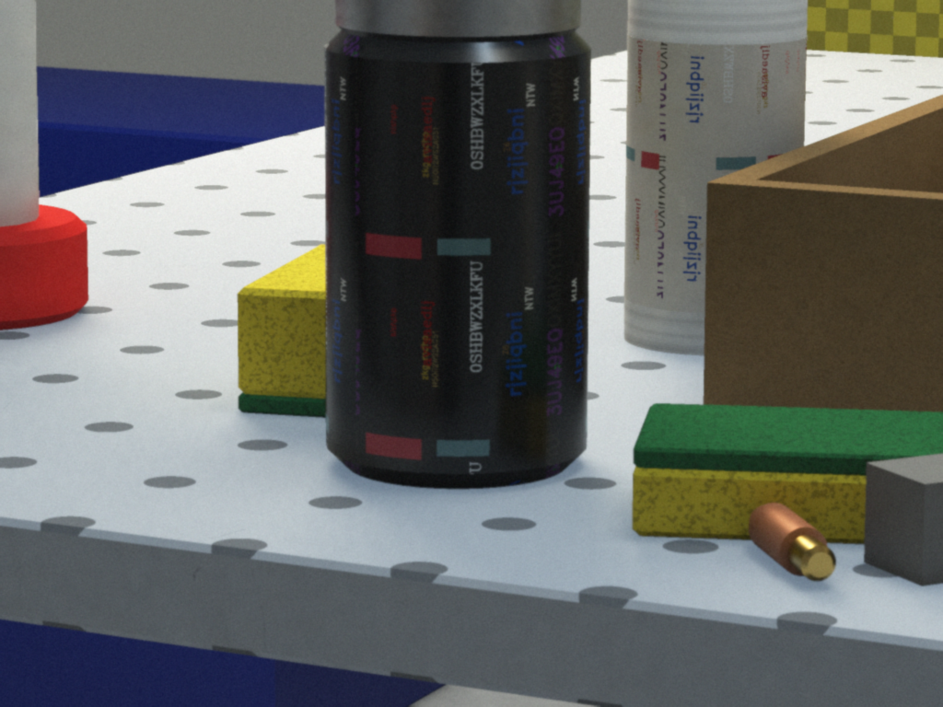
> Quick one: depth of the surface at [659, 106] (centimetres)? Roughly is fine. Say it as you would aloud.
one hundred twenty-four centimetres
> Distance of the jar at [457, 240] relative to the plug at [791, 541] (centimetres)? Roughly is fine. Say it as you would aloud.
fourteen centimetres
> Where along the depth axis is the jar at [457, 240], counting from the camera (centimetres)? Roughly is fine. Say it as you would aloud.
one hundred three centimetres
